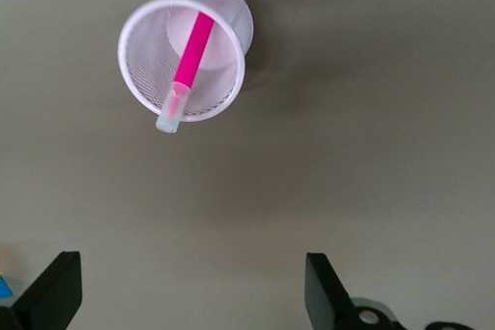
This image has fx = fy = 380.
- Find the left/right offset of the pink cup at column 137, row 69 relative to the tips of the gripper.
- left: 51 millimeters
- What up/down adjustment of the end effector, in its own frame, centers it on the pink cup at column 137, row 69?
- up: 87 millimeters
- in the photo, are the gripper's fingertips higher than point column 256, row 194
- no
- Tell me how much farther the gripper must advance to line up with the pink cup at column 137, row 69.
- 131 millimeters
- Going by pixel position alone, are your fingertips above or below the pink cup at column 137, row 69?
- below
